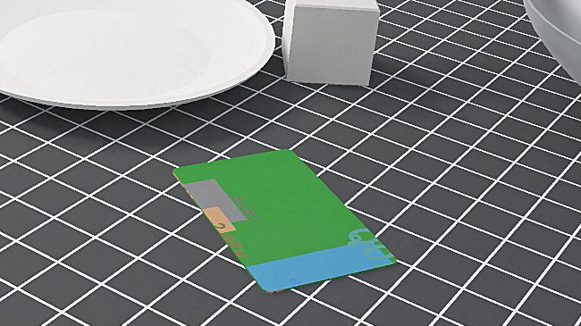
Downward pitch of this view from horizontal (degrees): 30 degrees
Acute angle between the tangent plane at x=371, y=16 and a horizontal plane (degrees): 90 degrees
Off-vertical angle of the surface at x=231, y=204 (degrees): 90 degrees
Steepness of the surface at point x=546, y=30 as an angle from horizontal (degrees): 68 degrees
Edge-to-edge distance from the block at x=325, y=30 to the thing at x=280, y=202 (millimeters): 65 mm
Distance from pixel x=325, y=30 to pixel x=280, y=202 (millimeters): 112 mm
